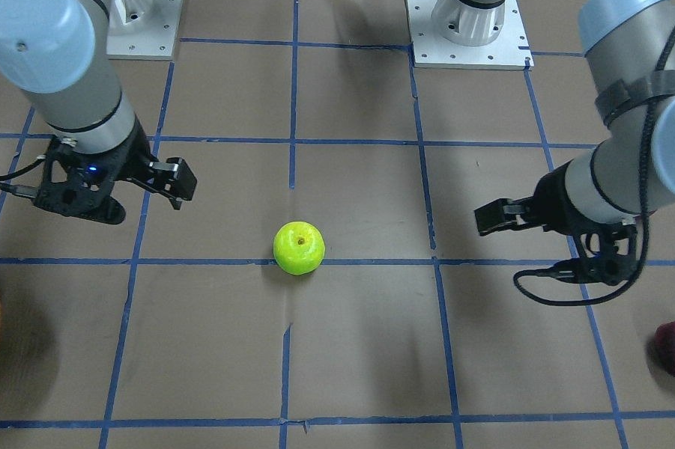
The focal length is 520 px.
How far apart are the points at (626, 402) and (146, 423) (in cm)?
69.3
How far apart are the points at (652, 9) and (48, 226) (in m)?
0.88
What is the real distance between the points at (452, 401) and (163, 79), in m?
0.78
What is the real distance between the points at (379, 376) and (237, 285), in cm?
25.9
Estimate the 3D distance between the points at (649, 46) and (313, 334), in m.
0.58
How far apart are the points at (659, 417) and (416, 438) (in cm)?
36.4
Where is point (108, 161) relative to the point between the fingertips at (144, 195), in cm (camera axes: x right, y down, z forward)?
2.6, -3.7, -16.8
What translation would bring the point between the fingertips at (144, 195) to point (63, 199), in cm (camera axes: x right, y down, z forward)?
-1.2, 0.0, -17.9
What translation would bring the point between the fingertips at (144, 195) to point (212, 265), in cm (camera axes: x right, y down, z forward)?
5.0, 11.6, 16.6
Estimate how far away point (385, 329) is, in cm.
80.2
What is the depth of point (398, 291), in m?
0.84
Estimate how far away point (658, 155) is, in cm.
39.8
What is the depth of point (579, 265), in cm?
50.9
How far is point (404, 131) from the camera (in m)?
0.99
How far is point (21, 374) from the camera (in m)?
0.75
